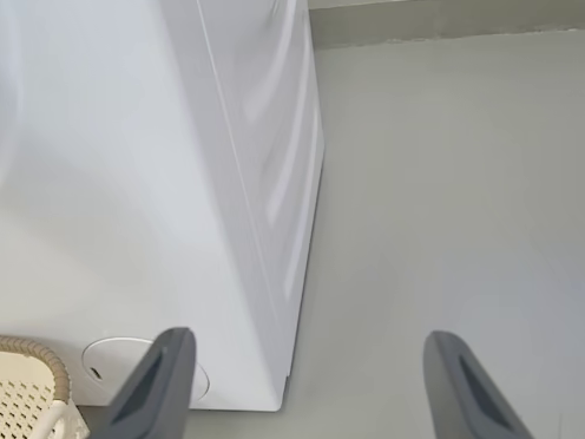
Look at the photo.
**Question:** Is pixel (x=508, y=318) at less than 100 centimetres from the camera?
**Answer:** Yes

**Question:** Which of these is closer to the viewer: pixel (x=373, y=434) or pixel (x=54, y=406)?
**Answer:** Pixel (x=54, y=406)

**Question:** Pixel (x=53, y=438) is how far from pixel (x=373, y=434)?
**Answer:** 25.8 centimetres

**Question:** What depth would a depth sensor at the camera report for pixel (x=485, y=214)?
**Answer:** 67.0 centimetres

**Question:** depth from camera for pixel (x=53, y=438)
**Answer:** 38.8 centimetres

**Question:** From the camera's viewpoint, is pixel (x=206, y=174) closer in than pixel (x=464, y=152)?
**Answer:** Yes

